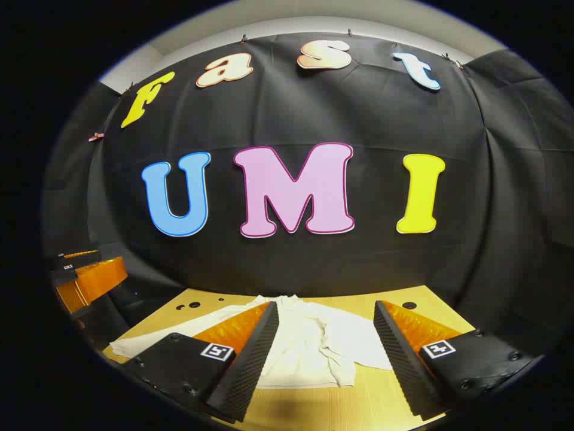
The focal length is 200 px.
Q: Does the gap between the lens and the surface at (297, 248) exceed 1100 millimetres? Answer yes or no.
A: No.
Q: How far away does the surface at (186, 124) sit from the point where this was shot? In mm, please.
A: Around 555 millimetres.
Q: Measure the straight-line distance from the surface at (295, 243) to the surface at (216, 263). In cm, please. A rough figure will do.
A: My estimate is 32 centimetres.
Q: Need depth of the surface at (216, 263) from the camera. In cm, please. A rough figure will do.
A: It's 67 centimetres away.
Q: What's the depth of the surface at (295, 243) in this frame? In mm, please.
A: It's about 608 millimetres away.
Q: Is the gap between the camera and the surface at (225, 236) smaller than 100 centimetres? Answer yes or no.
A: Yes.
